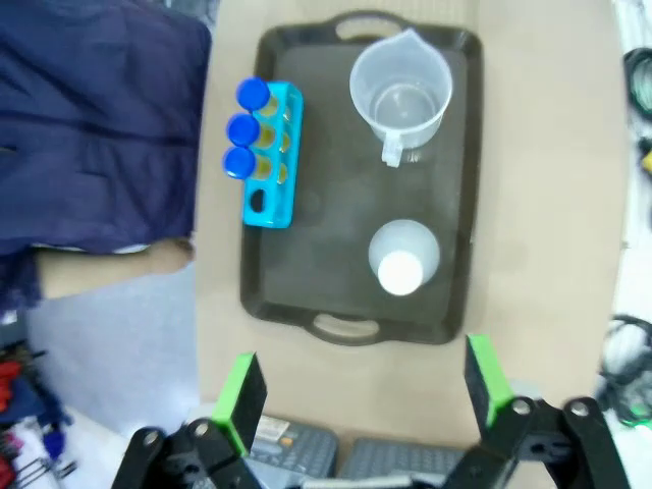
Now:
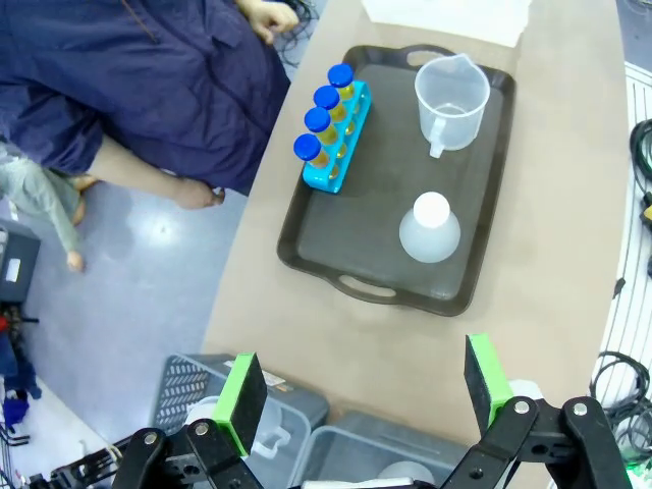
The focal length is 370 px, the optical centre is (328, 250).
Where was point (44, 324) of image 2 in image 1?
[53, 352]
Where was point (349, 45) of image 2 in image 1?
[262, 28]
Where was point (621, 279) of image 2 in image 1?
[625, 242]
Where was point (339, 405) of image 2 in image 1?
[347, 436]
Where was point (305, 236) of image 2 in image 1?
[267, 279]
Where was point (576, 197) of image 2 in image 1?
[569, 176]
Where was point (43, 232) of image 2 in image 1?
hidden
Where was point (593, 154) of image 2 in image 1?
[585, 117]
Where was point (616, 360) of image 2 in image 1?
[625, 323]
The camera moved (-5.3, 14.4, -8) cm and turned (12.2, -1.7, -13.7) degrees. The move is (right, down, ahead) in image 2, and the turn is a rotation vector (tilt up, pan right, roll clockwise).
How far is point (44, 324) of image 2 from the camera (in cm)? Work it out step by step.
In image 1: (53, 352)
Lens distortion: too large to triangulate
Depth by eye ≈ 194.9 cm
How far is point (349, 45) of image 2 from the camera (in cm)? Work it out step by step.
In image 1: (262, 28)
Lens distortion: too large to triangulate
Depth by eye ≈ 60.0 cm
